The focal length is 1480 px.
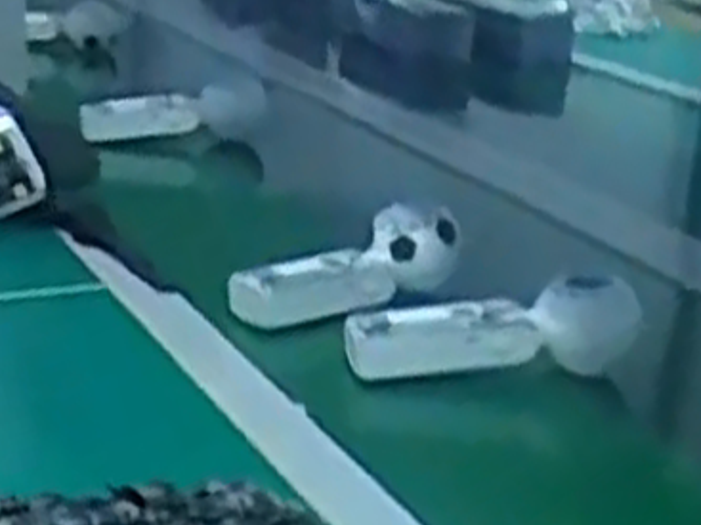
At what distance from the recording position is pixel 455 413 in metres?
0.879

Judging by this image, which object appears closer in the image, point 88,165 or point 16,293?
point 16,293

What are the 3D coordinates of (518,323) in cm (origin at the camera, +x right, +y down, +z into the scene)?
(9.7, 3.5, 86.5)

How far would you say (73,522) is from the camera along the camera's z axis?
2.072ft

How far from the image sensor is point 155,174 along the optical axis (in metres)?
1.302

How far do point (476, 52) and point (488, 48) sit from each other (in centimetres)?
1.4

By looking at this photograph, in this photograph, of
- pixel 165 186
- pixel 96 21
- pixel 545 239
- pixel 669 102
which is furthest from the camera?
pixel 669 102

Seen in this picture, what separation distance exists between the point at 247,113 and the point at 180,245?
5.08 inches

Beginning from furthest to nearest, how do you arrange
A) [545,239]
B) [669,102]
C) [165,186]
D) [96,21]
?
[669,102] → [96,21] → [165,186] → [545,239]

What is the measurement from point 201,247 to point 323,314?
1.231 ft

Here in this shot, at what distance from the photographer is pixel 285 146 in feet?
4.281

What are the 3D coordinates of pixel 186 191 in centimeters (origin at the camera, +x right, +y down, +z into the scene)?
(-14.5, -6.2, 129.9)

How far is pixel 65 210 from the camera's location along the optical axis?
1084 millimetres

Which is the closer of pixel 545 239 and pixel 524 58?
pixel 545 239

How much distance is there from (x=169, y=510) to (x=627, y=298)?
1.090 feet

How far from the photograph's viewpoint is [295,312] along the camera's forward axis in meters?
0.941

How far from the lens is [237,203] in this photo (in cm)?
130.7

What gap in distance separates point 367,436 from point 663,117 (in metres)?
1.395

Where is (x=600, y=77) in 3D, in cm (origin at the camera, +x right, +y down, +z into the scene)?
(33.4, -24.8, 200.3)

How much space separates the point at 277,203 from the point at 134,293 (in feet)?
1.249

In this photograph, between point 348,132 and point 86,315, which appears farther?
point 348,132

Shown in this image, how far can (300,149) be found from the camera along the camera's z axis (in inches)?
51.79

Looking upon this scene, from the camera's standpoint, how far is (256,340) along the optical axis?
93.9 centimetres
